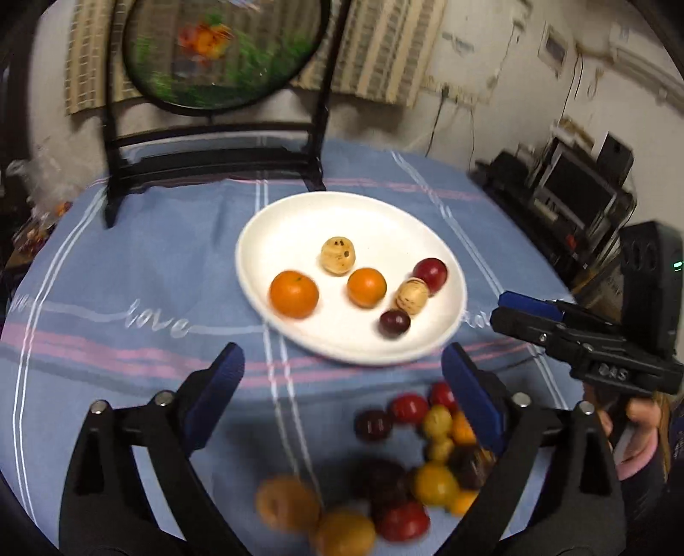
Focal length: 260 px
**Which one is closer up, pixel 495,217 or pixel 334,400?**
Pixel 334,400.

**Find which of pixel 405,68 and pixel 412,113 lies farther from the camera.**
Pixel 412,113.

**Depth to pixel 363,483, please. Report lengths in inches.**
Approximately 5.4 inches.

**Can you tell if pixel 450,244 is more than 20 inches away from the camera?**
No.

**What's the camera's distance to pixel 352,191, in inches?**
Approximately 16.6 inches.

